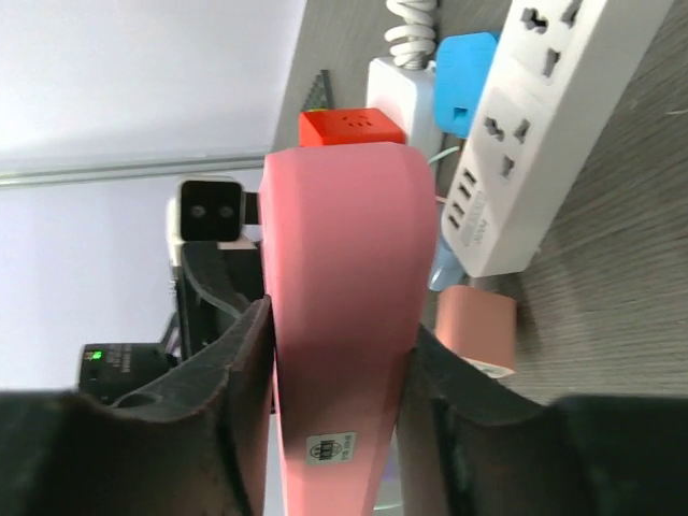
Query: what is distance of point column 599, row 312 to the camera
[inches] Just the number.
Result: 8.4
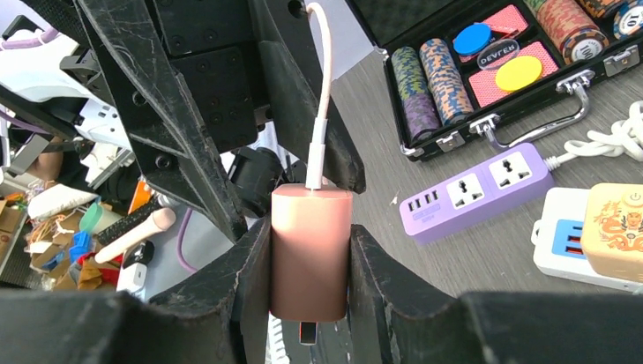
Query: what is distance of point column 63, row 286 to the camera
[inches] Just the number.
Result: 106.8
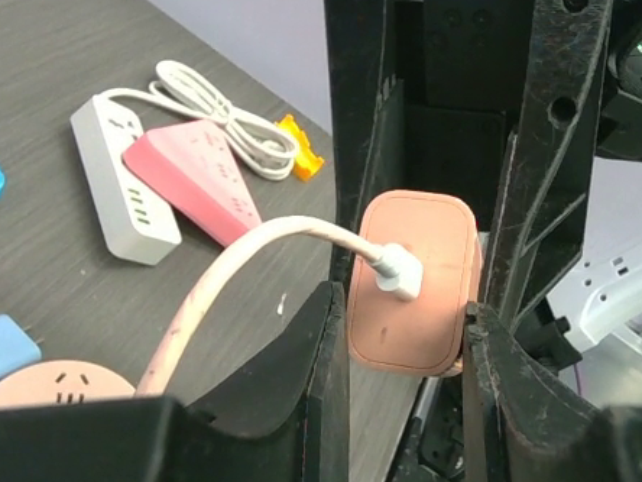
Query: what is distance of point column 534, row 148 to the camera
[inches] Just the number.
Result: 7.1
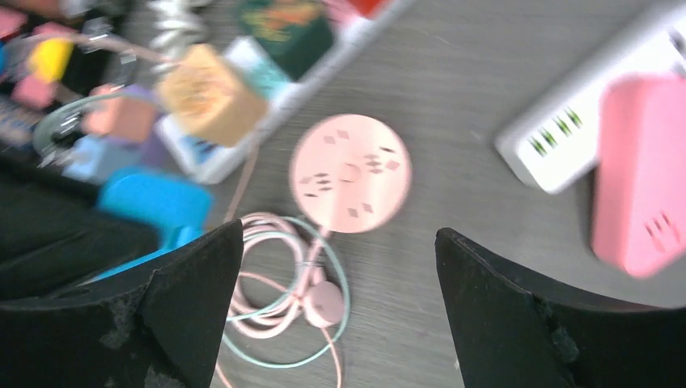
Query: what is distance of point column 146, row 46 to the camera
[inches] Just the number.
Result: 15.1
